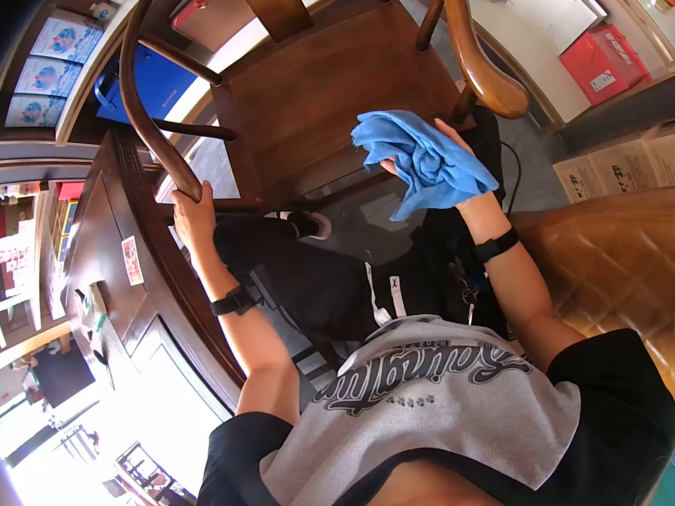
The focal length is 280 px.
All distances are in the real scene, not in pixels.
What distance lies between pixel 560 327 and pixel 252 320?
0.39m

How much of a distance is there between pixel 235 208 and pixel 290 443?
0.56 meters

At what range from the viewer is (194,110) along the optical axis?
0.86 m

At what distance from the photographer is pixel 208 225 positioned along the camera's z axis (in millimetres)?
376

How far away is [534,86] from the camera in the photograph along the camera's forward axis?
0.61 m

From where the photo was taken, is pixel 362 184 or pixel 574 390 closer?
pixel 574 390

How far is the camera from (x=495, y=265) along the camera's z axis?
33.4 cm

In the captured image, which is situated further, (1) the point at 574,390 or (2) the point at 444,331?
(2) the point at 444,331

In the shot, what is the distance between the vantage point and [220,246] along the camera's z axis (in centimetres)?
67.9

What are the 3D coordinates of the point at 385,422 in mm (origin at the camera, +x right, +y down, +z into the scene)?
(34, 130, 179)

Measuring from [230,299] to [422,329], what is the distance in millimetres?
256

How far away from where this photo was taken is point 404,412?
189mm

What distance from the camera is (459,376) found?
8.04 inches

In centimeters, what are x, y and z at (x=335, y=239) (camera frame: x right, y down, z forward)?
(-0.6, -5.1, 103.7)

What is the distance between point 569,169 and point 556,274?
2.365 ft

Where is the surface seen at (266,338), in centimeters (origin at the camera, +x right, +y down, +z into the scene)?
(-9.9, 11.6, 35.7)

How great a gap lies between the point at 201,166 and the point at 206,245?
956 mm

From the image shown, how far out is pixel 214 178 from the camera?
112.9 cm

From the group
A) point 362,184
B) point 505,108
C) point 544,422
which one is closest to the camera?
point 544,422

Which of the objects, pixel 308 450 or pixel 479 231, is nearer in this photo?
pixel 308 450

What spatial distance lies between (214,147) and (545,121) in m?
1.36

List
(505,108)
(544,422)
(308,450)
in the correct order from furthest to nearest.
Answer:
(505,108) → (308,450) → (544,422)

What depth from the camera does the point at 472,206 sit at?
1.112ft
